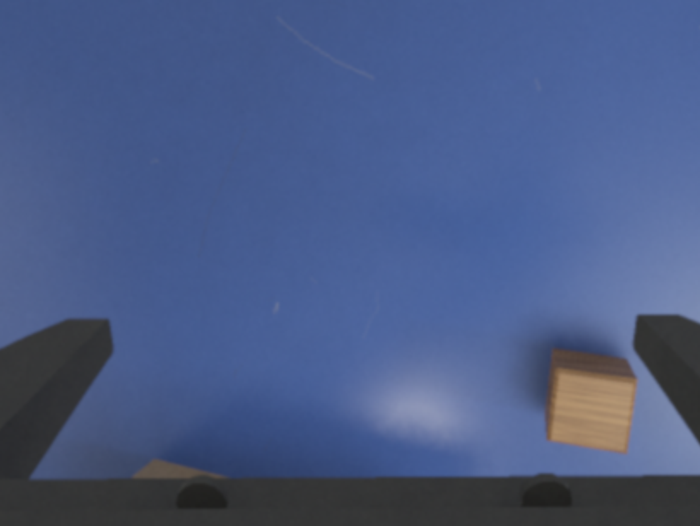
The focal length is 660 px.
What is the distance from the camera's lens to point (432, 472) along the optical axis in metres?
0.266

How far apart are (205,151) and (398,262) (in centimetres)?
9.1

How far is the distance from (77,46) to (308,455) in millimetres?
197

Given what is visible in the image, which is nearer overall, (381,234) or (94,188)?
(381,234)

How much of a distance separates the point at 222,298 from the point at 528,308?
12.4cm

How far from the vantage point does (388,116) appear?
9.79 inches

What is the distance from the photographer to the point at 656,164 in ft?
0.746

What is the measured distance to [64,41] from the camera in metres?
0.279

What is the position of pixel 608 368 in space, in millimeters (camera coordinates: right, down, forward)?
(89, 36, 226)

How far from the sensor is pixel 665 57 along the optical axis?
0.221 m

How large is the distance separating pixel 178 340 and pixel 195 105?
0.327 ft

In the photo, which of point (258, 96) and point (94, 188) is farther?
point (94, 188)

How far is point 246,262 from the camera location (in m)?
0.273

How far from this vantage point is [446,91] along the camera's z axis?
242mm

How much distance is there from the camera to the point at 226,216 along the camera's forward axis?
27.2 centimetres

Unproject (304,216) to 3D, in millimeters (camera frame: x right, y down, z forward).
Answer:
(-18, -19, 263)

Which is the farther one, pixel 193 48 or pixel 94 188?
pixel 94 188
